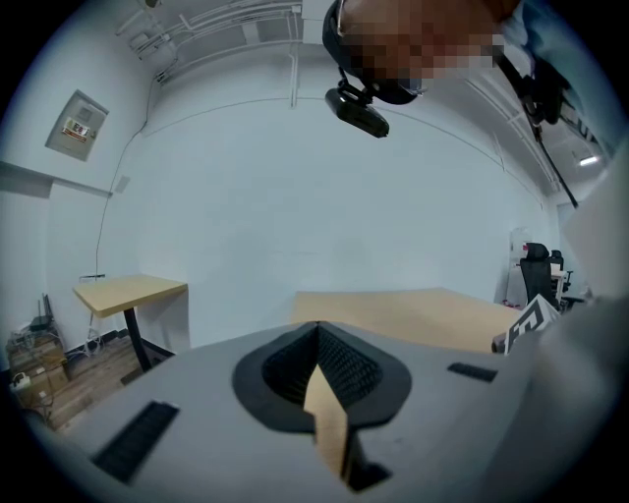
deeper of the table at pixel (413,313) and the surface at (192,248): surface at (192,248)
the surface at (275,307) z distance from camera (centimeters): 78
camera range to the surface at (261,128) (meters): 0.72
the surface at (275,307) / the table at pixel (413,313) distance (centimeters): 68
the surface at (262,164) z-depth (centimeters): 74
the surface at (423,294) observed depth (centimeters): 72
